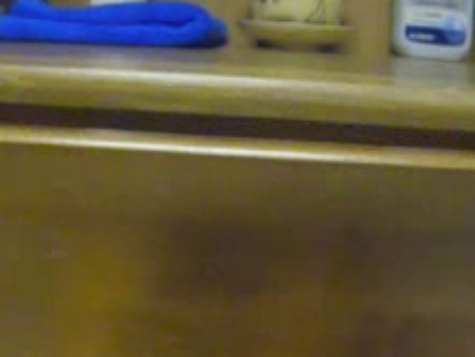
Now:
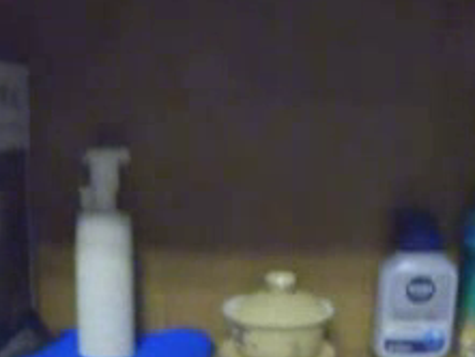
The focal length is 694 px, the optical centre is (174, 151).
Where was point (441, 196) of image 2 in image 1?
out of view
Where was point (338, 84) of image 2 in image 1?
out of view
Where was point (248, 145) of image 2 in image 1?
out of view
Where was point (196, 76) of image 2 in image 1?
out of view
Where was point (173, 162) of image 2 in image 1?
out of view
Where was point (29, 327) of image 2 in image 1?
out of view
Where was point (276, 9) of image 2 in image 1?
out of view
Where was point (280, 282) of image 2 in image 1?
out of view
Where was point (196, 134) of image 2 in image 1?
out of view
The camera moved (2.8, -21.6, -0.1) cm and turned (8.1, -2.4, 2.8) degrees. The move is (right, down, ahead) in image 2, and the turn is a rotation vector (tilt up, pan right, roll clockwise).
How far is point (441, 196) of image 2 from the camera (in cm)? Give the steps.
Match in image 1: out of view, so can't triangulate
Depth ~ 53.1 cm
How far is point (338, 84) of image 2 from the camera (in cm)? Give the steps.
Match in image 1: out of view, so can't triangulate
Depth ~ 54.0 cm
